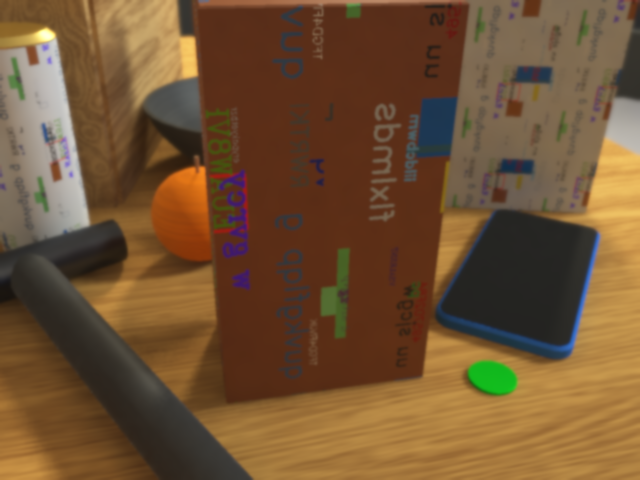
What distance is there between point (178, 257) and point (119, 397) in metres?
0.150

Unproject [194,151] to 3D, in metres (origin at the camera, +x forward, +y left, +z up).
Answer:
(0.468, 0.093, 0.066)

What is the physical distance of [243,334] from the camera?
0.267 metres

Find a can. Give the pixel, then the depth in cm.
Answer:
(36,140), 35.1 cm

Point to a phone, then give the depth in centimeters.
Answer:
(523, 283), 36.1 centimeters

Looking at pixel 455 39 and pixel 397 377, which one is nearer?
pixel 455 39

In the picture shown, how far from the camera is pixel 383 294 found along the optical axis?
0.272 meters

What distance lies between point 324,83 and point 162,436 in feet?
0.469

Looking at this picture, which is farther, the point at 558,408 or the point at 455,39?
the point at 558,408

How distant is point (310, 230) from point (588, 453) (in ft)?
0.490

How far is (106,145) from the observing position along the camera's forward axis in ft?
1.418

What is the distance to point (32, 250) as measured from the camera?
350 millimetres

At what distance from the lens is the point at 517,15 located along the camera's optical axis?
0.397m

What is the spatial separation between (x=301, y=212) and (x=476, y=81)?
8.96 inches

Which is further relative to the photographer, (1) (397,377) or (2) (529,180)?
(2) (529,180)

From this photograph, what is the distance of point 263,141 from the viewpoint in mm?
227

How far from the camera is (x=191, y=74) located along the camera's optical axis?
782 mm

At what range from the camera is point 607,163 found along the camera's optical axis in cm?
54.7

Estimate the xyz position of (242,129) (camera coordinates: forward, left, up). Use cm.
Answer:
(22.3, 2.7, 3.9)
